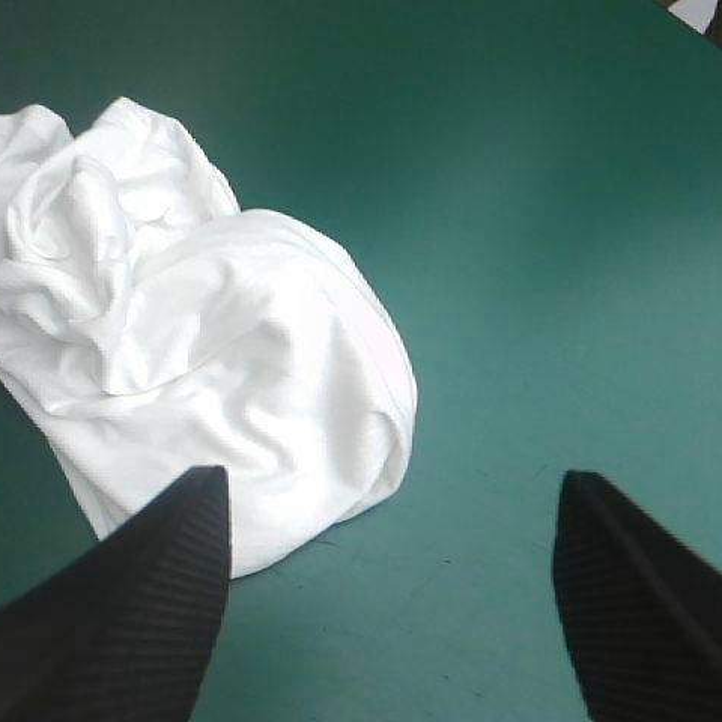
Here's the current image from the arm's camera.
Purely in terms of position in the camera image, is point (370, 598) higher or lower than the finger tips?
Lower
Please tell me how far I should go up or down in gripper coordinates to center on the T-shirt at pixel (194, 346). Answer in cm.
Down 7.7 cm
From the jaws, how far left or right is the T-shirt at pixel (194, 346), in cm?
Left 10.4 cm
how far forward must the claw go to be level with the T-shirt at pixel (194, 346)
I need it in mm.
264 mm
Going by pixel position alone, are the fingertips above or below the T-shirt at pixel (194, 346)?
Below
